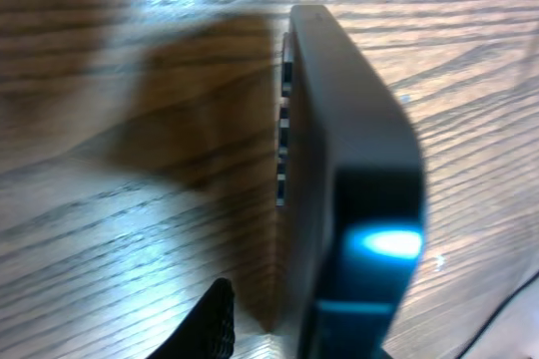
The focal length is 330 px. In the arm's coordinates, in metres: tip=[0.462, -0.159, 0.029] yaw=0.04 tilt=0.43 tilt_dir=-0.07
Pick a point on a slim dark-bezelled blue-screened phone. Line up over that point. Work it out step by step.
Slim dark-bezelled blue-screened phone: pixel (358, 171)
Going straight down, the gripper lands at: (219, 231)
Offset right in the image ≈ -0.005 m (measured parallel to the ground, though from here the point appears right of the landing spot)
Offset up in the image ≈ 0.059 m
Image right, in the arm's axes = (cos(yaw), sin(yaw)) = (cos(0.04), sin(0.04)) = (0.999, 0.040)
Image up, in the arm's axes = (-sin(yaw), cos(yaw)) = (-0.040, 0.999)
Move = offset right · image right + offset up · image up = -0.005 · (0.999, 0.040) + 0.059 · (-0.040, 0.999) = (-0.007, 0.059) m
Goal = tip + move = (0.462, -0.159) + (-0.007, 0.059) = (0.455, -0.100) m
Distance to move = √((-0.007)² + 0.059²) = 0.059 m
Lined up before moving (within 0.02 m)? 0.059 ≥ 0.02, so no
